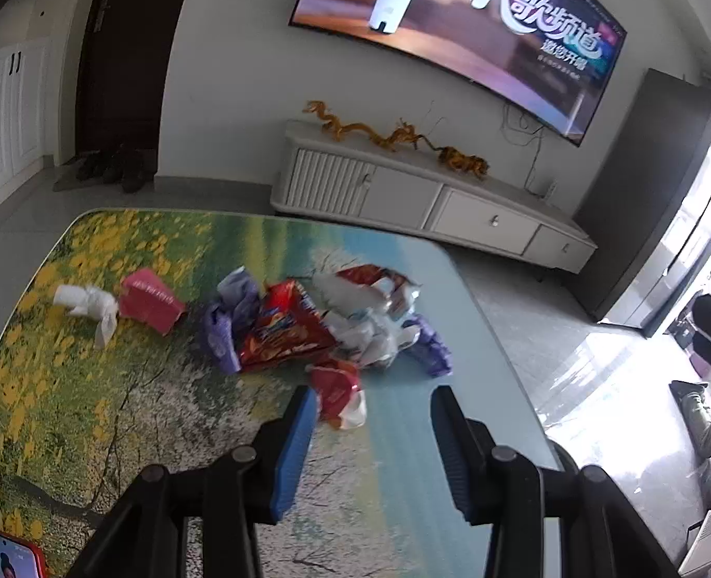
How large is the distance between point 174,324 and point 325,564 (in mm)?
233

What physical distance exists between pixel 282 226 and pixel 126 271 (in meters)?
0.217

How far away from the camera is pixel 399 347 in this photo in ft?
0.877

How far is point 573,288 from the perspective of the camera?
1.735m

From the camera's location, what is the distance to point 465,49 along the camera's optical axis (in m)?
0.986

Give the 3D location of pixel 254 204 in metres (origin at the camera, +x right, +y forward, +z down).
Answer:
(-0.453, 1.341, -0.380)

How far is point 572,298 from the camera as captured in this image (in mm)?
1694

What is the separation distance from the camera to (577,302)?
169.8 centimetres

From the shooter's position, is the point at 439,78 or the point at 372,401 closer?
the point at 372,401

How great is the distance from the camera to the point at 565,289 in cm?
175.8

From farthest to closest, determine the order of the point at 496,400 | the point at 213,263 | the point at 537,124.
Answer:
the point at 537,124 → the point at 213,263 → the point at 496,400

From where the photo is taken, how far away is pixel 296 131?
106.3 centimetres

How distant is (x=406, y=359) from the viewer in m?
0.306

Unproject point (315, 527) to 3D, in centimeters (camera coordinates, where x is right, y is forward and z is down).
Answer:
(-2.9, 16.6, 15.6)

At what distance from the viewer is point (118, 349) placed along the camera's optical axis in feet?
0.719

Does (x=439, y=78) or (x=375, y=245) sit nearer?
(x=375, y=245)

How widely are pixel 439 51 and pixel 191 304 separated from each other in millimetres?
1301

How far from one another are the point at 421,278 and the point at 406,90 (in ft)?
3.652

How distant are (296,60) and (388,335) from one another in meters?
1.238

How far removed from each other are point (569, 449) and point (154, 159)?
7.290 ft

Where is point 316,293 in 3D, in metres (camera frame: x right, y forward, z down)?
(-0.042, 0.345, 0.005)

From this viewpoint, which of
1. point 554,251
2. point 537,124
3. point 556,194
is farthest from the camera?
point 556,194

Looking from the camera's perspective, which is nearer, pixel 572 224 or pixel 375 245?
pixel 375 245
